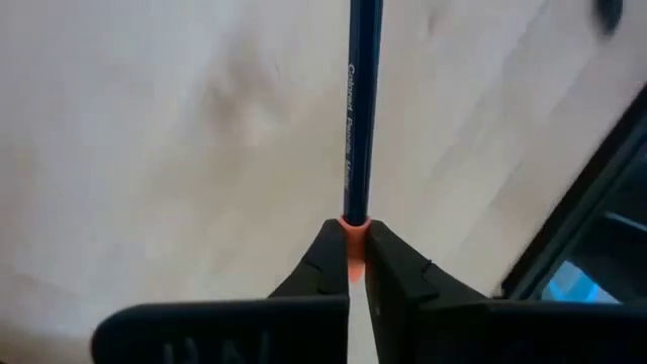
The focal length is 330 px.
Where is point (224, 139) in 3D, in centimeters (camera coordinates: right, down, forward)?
(-5.7, -2.6, 18.5)

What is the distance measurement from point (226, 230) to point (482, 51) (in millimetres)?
188

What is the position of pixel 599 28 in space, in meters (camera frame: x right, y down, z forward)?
(0.171, -0.098, 0.203)

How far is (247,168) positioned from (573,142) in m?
0.21

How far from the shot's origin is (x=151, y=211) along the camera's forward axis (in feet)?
0.61

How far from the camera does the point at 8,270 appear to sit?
0.598 ft

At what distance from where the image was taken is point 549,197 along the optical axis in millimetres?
223

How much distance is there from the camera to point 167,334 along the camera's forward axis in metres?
0.04

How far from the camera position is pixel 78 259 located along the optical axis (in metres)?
0.19

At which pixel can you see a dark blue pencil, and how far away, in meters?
(362,120), 0.086 meters

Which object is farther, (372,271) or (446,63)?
(446,63)

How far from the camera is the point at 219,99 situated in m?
0.18

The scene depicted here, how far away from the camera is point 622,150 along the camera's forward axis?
22.0 cm

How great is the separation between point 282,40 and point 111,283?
172mm

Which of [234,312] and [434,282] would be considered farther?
[434,282]

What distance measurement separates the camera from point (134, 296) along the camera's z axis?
0.641 feet

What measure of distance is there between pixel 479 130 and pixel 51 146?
0.25 meters
